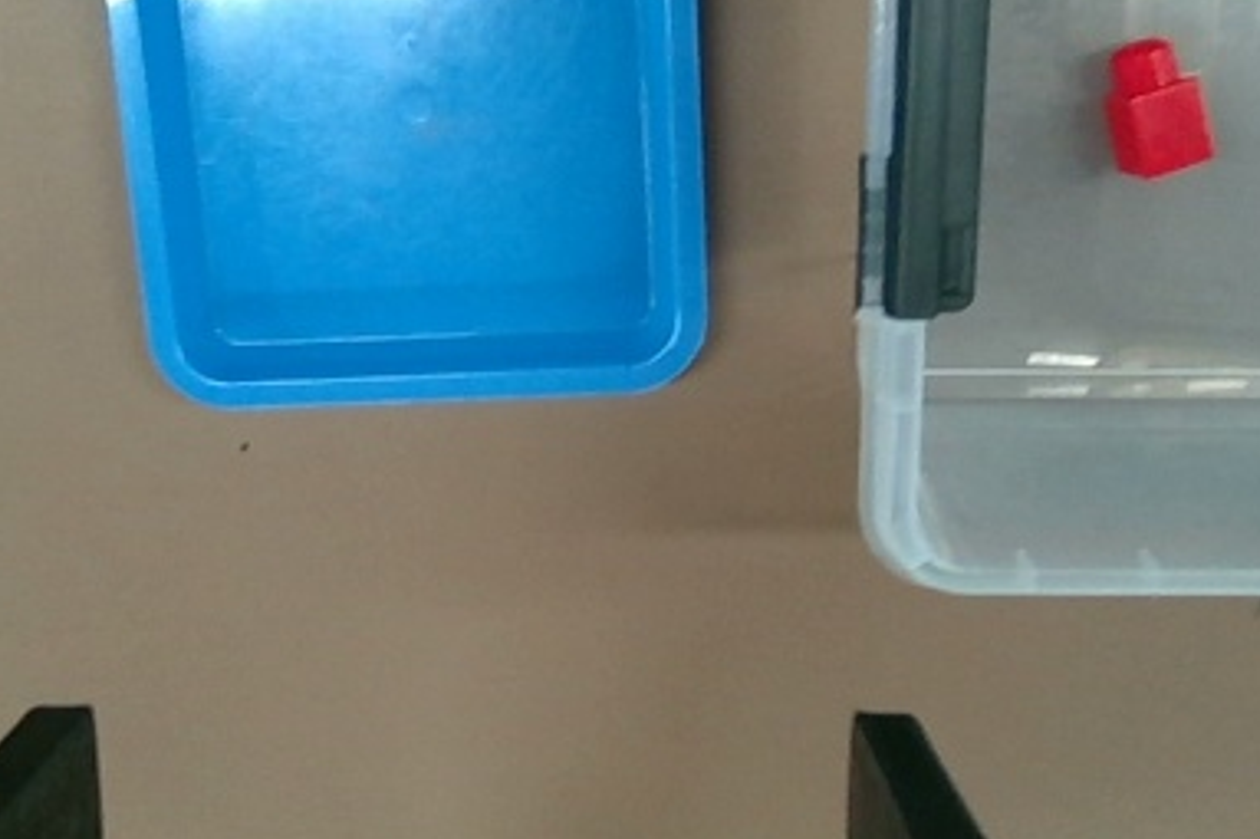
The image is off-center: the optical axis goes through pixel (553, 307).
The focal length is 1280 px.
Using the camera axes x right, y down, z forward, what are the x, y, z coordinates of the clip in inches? [4.9, -3.4, 16.5]
